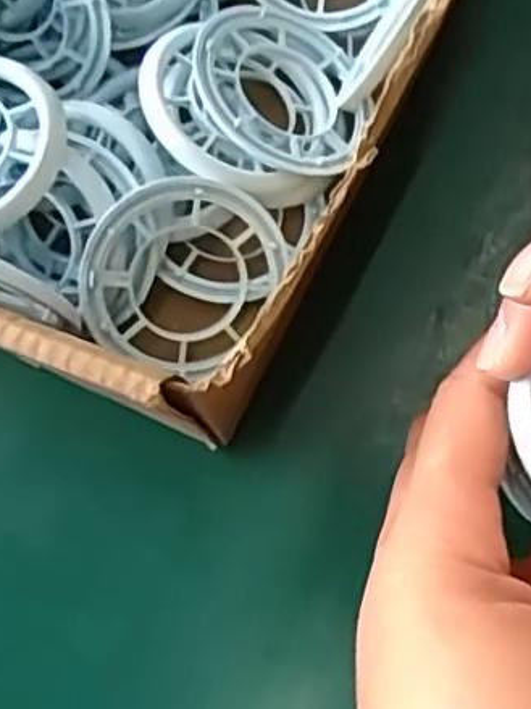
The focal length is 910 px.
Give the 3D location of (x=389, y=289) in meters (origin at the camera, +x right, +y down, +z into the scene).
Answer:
(0.038, -0.020, 0.277)

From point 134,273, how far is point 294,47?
87 mm

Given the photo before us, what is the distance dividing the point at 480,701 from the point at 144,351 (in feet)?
0.442

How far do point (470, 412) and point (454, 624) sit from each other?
2.00 inches

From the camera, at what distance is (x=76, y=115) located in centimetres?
25.8

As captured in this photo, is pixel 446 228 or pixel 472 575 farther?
pixel 446 228

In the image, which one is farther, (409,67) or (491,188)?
(491,188)

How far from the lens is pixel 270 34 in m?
0.278

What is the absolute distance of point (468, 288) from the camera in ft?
0.890

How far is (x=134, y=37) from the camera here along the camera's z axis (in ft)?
0.934

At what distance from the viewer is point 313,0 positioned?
288 millimetres

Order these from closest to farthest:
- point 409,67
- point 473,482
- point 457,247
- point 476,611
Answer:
point 476,611
point 473,482
point 409,67
point 457,247

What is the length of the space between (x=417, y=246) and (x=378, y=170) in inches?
1.21

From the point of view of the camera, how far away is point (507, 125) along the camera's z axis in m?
0.282

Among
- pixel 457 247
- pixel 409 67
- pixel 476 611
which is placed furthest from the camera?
pixel 457 247

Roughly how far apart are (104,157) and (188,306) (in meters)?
0.047

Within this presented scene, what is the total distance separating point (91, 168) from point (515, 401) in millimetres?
131

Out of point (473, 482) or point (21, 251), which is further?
point (21, 251)

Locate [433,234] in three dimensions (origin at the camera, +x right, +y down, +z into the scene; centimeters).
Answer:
(5.2, -3.7, 27.9)

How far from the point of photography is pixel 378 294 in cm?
27.7

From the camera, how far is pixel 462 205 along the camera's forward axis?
279 mm

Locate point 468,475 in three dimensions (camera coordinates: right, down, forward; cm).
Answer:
(4.5, 2.7, 19.8)

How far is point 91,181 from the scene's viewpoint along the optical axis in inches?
9.95
